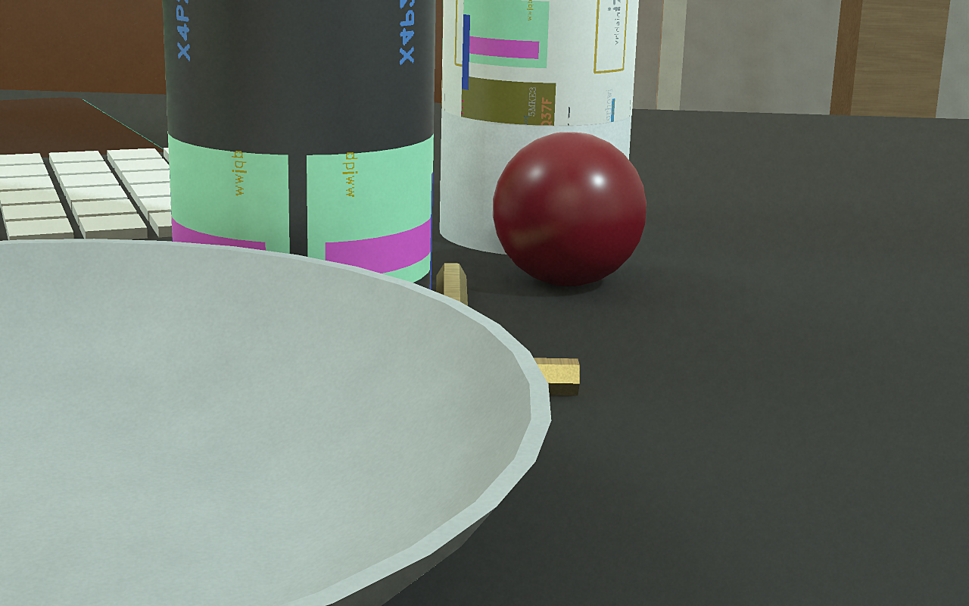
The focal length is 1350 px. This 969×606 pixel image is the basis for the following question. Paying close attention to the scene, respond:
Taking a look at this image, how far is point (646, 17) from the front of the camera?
15.346ft

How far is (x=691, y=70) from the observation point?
4.551m

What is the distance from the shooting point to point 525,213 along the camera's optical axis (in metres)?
0.360

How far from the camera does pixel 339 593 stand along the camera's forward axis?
0.150m

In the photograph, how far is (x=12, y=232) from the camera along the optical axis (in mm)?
353

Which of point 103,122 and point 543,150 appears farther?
point 103,122

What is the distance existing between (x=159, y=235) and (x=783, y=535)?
199mm

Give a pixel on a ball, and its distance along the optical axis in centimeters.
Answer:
[569,208], 35.6 centimeters

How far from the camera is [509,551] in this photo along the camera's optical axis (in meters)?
0.228

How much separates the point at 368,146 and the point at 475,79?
114 millimetres

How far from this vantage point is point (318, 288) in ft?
0.903

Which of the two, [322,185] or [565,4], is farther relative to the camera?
[565,4]

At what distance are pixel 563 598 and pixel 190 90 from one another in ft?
0.474

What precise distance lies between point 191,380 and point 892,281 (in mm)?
218

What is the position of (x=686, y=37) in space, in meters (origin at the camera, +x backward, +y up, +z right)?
(-4.546, 0.892, 0.679)

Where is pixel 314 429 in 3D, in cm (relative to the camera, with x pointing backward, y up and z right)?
(-25.1, -2.4, -3.2)

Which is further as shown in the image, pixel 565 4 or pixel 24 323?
pixel 565 4

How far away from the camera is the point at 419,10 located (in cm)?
29.8
